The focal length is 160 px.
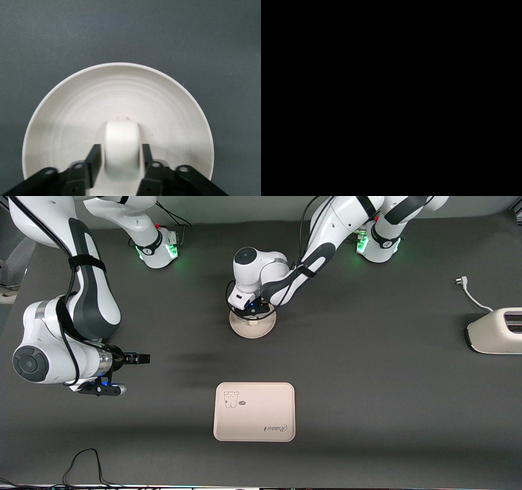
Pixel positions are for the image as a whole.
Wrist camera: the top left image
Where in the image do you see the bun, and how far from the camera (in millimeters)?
(122, 143), 155 millimeters

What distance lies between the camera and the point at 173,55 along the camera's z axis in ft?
0.610

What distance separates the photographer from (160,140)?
18.4 cm

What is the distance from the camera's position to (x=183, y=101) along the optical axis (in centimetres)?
16.8

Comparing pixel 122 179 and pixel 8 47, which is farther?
pixel 8 47

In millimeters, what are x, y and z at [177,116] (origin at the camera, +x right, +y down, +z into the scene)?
(51, 18, 177)

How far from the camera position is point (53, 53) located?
18.3cm

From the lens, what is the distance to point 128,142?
0.511ft

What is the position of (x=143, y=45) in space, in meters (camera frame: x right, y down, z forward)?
(0.014, -0.064, 0.185)

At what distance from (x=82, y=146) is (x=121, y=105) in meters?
0.064

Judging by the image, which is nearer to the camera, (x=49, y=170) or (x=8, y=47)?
(x=49, y=170)

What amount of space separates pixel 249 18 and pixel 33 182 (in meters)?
0.265

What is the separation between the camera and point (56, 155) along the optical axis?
0.172m

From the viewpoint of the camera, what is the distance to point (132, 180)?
0.522 feet

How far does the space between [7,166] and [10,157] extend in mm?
12

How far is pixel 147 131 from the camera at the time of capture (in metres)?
0.183

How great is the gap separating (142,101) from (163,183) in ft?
0.309

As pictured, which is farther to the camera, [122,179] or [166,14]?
[166,14]
